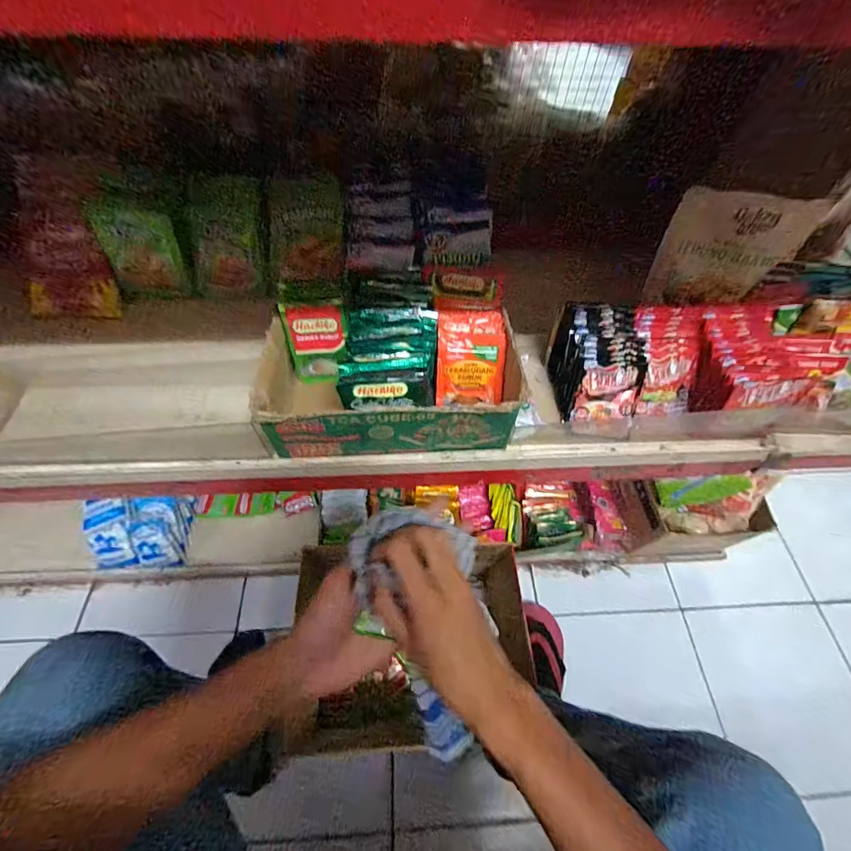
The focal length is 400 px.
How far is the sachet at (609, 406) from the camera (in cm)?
44.9
